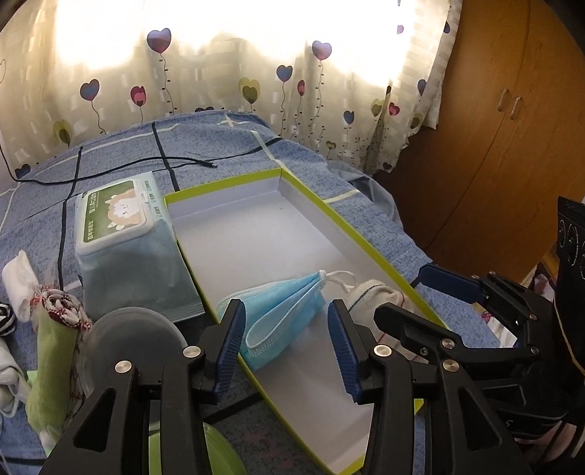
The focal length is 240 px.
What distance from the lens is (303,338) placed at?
0.176 m

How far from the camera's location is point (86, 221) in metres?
0.131

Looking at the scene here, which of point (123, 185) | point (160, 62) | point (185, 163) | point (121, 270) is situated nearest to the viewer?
point (121, 270)

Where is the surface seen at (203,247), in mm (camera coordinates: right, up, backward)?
(-87, -9, -221)

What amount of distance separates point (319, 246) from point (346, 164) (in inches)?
25.89

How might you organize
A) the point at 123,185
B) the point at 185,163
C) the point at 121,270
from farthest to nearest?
the point at 185,163 → the point at 123,185 → the point at 121,270

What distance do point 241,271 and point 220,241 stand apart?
1.60 inches

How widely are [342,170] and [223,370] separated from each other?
71.8cm

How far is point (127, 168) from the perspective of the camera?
0.295m

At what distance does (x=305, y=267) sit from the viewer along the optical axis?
0.763ft

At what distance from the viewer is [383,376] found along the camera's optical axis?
0.066 meters

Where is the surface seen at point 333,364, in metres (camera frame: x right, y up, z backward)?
(0.033, -0.099, -0.164)

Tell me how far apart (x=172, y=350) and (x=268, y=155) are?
34.0cm

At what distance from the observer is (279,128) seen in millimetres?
607

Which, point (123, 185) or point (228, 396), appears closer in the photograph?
point (228, 396)

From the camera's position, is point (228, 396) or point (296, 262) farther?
point (296, 262)

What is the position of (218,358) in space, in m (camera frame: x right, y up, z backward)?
(-0.026, -0.042, -0.073)

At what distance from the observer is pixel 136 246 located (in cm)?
13.4

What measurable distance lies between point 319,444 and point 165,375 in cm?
13.0

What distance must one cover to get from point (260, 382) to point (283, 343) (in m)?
0.035

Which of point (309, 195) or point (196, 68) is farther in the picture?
point (196, 68)

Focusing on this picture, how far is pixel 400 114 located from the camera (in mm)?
708

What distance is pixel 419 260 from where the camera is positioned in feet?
0.887
